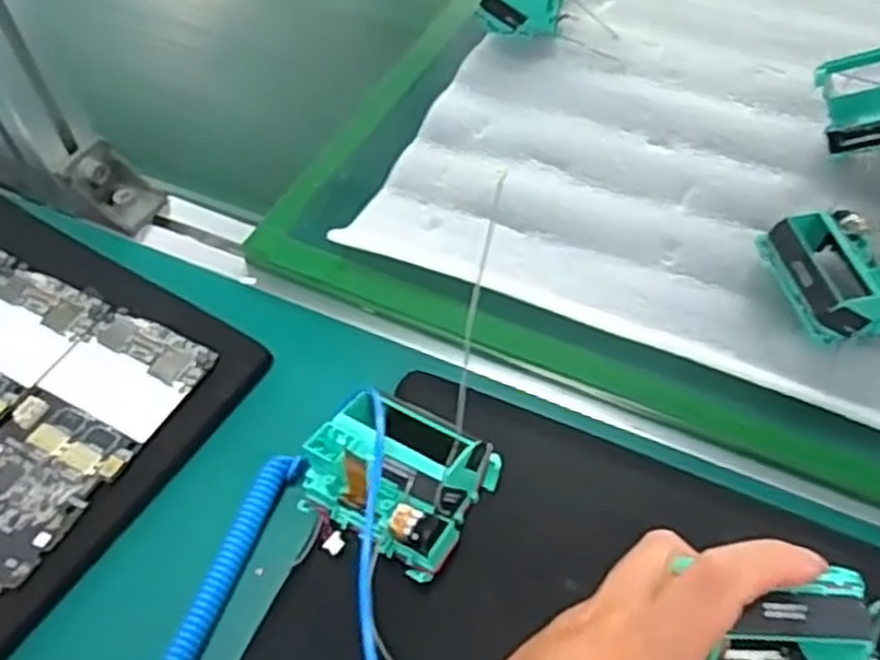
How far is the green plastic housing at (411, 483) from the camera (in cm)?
34.6
